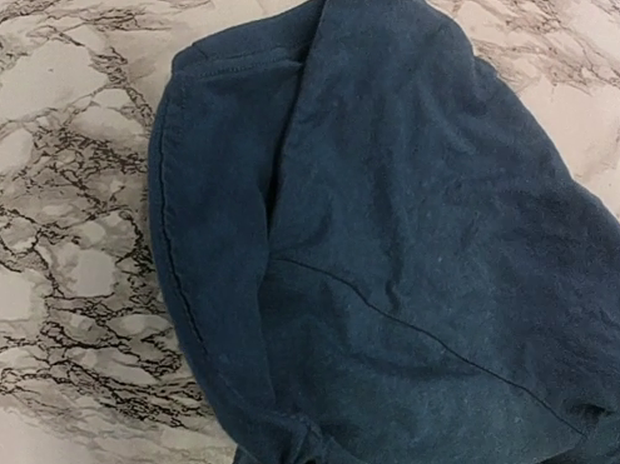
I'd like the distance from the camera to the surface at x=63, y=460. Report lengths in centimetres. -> The surface at x=63, y=460 sits about 15.0 centimetres away.
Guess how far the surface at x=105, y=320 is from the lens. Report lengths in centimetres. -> Approximately 16.4 centimetres.
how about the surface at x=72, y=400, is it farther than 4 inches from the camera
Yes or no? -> Yes.
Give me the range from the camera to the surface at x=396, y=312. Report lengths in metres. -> The depth is 0.182 metres.
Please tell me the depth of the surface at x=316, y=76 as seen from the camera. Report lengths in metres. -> The surface at x=316, y=76 sits about 0.177 metres away.
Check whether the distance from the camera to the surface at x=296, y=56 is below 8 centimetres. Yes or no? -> No.
